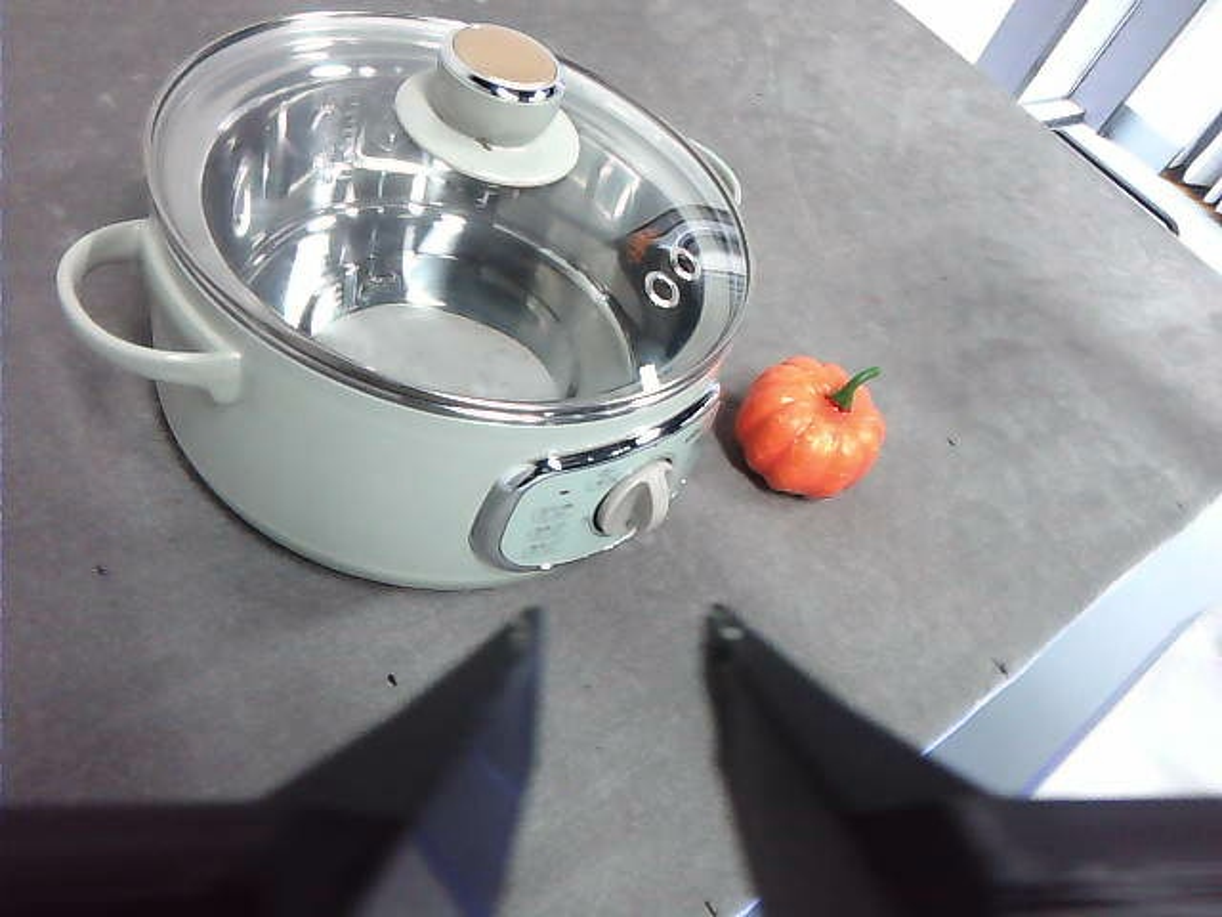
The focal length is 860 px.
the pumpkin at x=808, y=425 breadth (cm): 8
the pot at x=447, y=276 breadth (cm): 24
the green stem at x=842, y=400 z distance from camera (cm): 48
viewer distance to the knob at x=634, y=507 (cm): 35
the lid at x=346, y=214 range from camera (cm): 43
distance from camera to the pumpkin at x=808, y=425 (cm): 47
